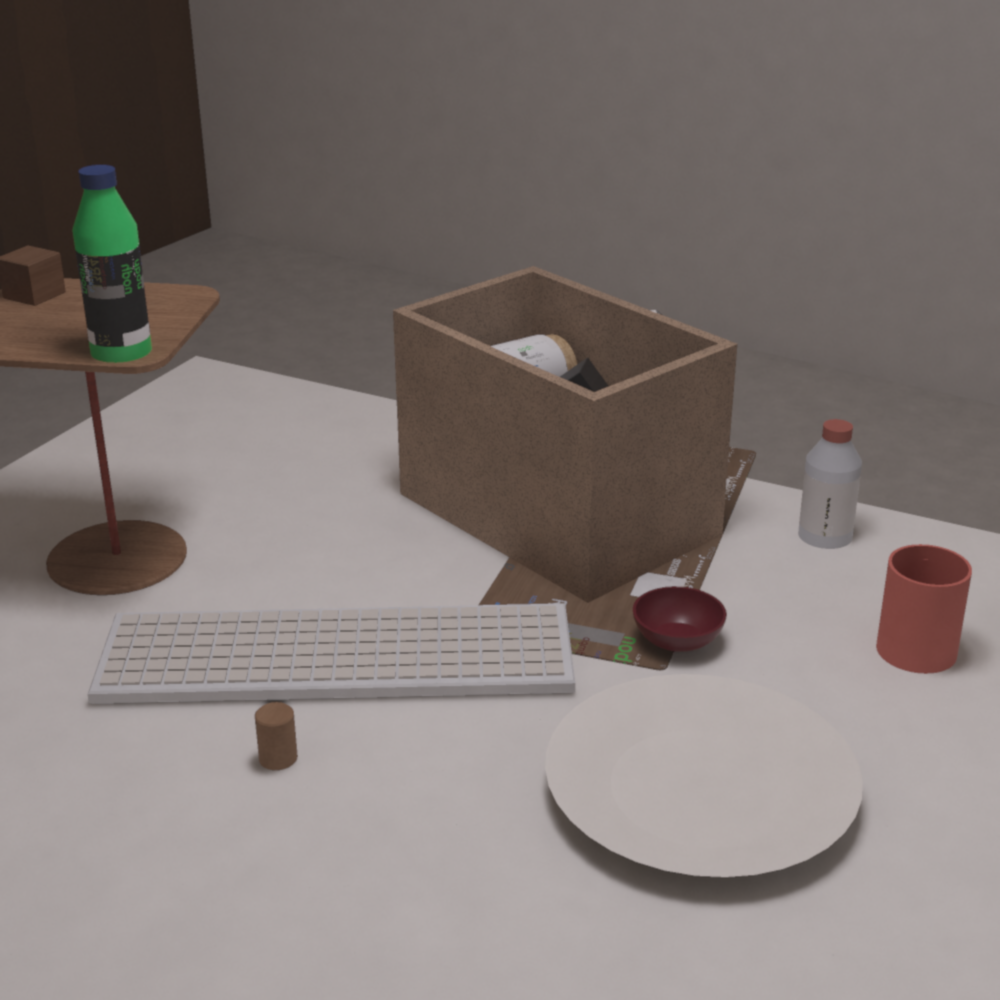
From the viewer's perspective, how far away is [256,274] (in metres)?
4.63

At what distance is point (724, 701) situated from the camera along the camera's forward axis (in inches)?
51.50

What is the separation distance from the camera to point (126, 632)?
4.588 feet

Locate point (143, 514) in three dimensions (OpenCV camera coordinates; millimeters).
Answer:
(-391, 16, 1635)

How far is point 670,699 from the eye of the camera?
1.31 meters

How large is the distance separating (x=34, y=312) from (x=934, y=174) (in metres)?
2.73

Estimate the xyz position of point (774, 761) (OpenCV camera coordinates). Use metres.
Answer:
(0.231, 0.220, 1.253)

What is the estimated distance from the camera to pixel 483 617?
1422 millimetres

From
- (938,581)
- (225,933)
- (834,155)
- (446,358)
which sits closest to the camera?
(225,933)

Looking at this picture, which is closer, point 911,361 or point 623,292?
point 911,361

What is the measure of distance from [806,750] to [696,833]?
0.14 m

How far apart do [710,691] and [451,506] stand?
1.326ft

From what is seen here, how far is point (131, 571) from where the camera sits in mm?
1515

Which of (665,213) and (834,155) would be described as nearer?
(834,155)

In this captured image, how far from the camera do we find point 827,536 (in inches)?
61.36

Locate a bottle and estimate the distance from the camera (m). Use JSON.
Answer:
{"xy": [830, 488], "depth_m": 1.532}

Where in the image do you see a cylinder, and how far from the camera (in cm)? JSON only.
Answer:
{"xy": [276, 736], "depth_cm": 123.3}

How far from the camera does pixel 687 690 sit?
131.7 centimetres

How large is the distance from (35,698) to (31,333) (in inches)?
13.30
